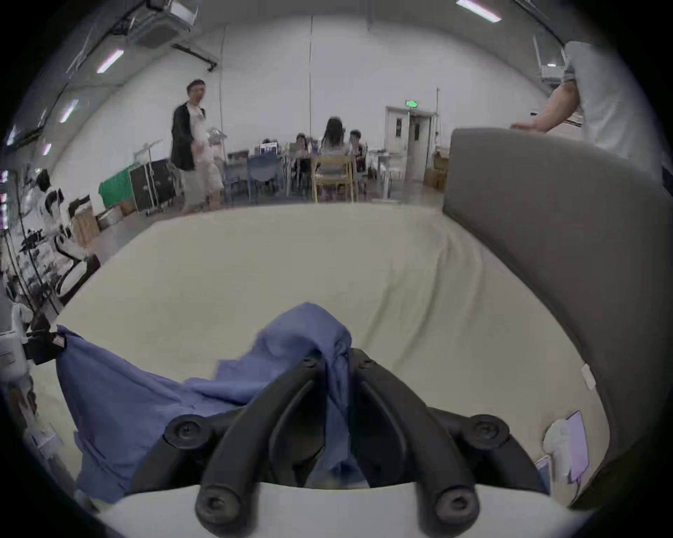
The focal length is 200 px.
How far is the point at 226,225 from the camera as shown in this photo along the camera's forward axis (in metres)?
0.89

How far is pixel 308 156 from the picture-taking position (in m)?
2.79

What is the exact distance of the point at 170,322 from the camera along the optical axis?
0.37 metres

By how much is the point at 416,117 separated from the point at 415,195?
3173 millimetres

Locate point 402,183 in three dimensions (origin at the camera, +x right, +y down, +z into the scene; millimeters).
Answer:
(1828, -2363, 4990)

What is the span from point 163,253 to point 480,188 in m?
1.45

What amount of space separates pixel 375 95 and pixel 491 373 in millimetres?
6227

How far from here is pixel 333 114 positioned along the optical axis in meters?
4.29

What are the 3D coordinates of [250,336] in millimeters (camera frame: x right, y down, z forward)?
(-172, 135, 364)

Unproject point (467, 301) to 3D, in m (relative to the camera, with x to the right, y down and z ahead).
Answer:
(0.336, 0.082, 0.438)

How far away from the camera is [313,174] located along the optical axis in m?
2.58

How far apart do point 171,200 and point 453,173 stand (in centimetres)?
610.6

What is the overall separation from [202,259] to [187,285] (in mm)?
154

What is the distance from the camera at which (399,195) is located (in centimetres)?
377.1

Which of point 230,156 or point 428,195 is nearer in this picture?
point 428,195

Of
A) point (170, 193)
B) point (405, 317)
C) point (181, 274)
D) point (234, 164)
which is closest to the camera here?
point (405, 317)

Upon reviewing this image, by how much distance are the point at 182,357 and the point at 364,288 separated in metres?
0.45

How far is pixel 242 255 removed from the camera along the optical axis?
631 millimetres

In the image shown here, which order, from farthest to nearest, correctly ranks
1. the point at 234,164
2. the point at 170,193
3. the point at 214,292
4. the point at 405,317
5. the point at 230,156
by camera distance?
the point at 230,156, the point at 170,193, the point at 234,164, the point at 214,292, the point at 405,317

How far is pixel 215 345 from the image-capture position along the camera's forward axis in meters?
0.34

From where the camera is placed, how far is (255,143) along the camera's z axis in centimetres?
454.1

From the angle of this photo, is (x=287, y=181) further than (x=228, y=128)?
No

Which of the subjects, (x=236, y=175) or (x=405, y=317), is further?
(x=236, y=175)
